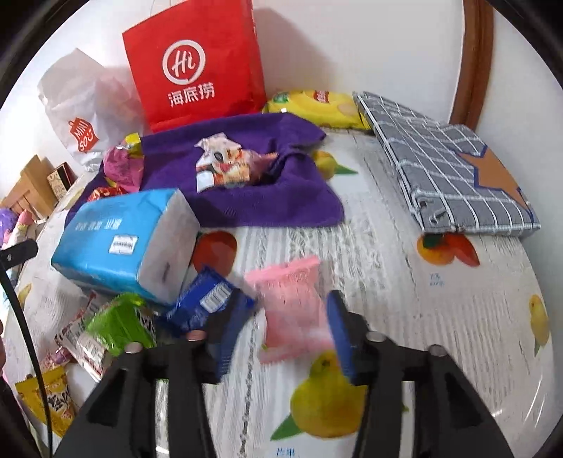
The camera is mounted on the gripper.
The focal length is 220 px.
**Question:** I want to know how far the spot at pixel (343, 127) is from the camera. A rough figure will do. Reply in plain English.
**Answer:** The spot at pixel (343, 127) has a depth from the camera of 325 millimetres.

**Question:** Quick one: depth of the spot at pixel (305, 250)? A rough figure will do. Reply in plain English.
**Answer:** The camera sees the spot at pixel (305, 250) at a depth of 179 millimetres.

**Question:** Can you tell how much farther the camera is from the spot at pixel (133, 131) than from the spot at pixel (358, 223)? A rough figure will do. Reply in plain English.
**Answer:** From the camera, the spot at pixel (133, 131) is more distant than the spot at pixel (358, 223) by 132 millimetres.

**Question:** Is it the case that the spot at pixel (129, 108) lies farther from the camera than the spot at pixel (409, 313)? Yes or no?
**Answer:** yes

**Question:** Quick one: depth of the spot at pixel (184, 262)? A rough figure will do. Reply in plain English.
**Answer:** Seen from the camera, the spot at pixel (184, 262) lies at a depth of 169 millimetres.

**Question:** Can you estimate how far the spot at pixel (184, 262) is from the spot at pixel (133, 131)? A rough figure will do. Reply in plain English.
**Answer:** The Euclidean distance from the spot at pixel (133, 131) to the spot at pixel (184, 262) measures 368 millimetres.

